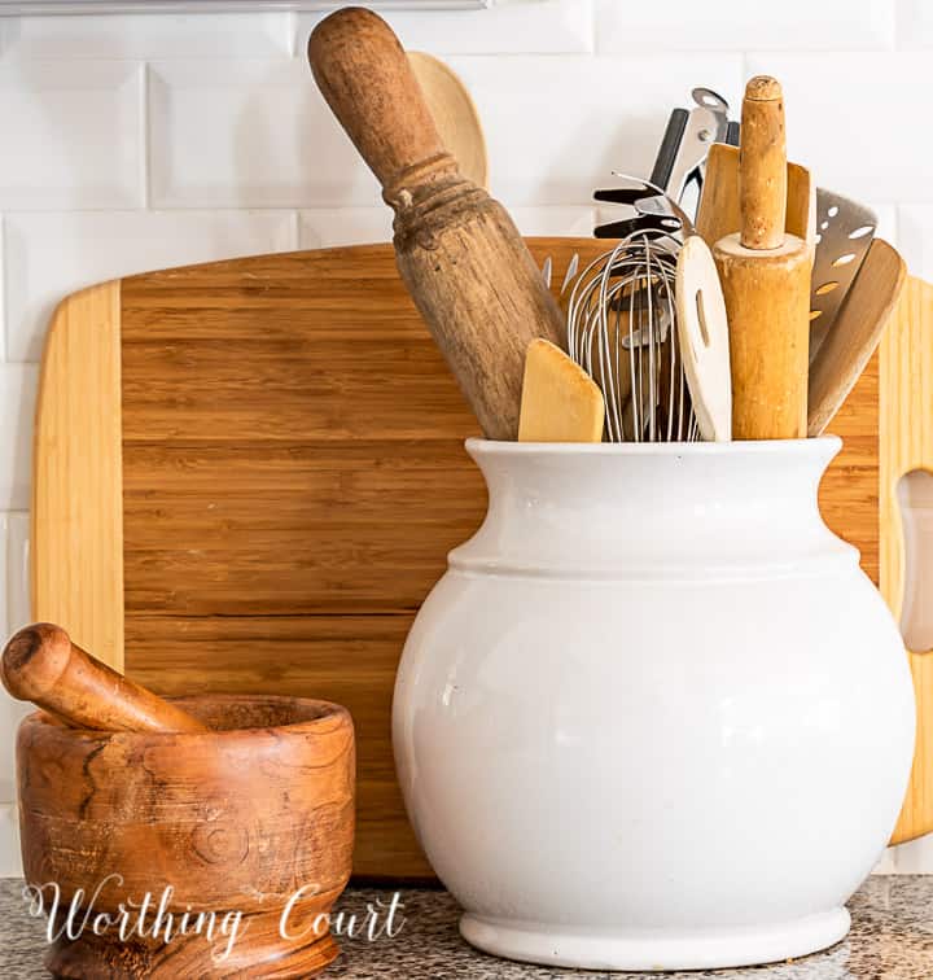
Query: Quick one: is the mortar bowl under 3 inches wide? Yes or no?
Result: no
Query: Determine whether the metal utensil at (633, 340) is narrower than 3 inches. Yes or no?
Result: yes
Query: What depth would a depth sensor at the camera report for the metal utensil at (633, 340) (inches)?
Result: approximately 39.3 inches
Query: Determine whether the white ceramic crock is wider than 10 inches. Yes or no?
Result: no
